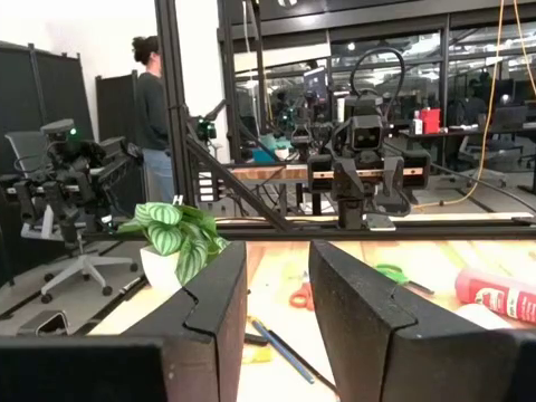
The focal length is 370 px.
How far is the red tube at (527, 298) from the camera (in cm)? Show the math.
Real size ≈ 4.2 cm
Edge pixels: (522, 319), (531, 285)
Apparent size = sqrt((531 - 522)^2 + (319 - 285)^2) = 35 px
Depth = focal length * real size / apparent size = 370 * 4.2 / 35 = 44.4 cm
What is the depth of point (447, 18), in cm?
413.1
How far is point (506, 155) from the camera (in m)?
4.765
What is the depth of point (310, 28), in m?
4.281
